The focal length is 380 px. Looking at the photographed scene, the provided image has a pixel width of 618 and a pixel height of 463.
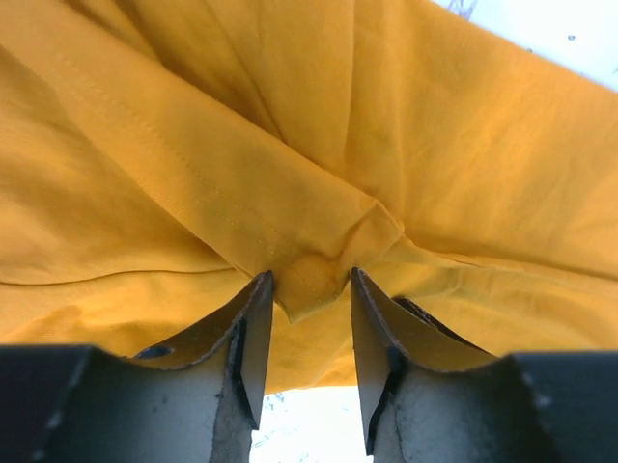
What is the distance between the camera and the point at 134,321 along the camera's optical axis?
0.518ft

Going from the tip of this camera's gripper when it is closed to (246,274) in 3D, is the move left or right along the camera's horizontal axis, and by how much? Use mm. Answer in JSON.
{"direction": "left", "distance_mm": 25}

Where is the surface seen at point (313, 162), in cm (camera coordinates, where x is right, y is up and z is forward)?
(0.0, 2.6, 13.8)

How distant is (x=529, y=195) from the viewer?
8.09 inches

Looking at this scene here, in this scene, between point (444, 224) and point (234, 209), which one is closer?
point (234, 209)

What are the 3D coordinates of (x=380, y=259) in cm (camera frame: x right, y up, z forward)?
(3.0, -1.2, 17.1)

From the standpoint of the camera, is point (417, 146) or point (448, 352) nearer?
point (448, 352)

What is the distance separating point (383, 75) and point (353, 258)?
0.07 meters

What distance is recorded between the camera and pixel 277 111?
13.0 centimetres

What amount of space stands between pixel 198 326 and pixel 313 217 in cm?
6.2

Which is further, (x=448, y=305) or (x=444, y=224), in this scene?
(x=448, y=305)

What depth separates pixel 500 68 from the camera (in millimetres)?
167

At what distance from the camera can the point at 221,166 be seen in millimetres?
125

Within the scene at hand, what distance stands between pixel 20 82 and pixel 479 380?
14.2 cm

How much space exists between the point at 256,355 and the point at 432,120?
12.7cm

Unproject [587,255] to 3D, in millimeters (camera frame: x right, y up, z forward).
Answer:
(177, -15, 243)

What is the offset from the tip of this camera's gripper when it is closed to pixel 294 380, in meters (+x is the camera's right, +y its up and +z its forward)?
(-0.008, -0.056, 0.042)

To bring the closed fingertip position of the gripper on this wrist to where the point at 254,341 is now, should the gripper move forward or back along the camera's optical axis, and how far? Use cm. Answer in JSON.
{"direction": "back", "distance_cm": 4.7}

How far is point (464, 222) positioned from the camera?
0.20 metres

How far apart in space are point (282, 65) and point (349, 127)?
0.04m

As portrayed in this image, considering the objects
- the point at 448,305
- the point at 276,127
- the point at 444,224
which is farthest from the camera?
the point at 448,305

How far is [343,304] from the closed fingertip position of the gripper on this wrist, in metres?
0.04

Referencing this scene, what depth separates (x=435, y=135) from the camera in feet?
0.57

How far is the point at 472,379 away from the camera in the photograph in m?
0.04

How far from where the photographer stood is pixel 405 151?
0.17 m

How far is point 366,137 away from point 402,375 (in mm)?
113

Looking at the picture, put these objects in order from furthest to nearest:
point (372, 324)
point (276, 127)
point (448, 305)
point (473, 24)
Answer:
1. point (448, 305)
2. point (473, 24)
3. point (276, 127)
4. point (372, 324)
